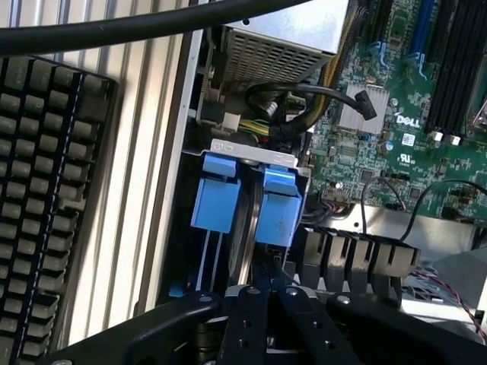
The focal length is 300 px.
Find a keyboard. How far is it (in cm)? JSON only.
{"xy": [56, 106], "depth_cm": 25.4}
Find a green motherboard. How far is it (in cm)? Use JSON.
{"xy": [348, 156], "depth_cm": 30.5}
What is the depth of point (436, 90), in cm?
30.3
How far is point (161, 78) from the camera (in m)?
0.291
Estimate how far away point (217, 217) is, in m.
0.157
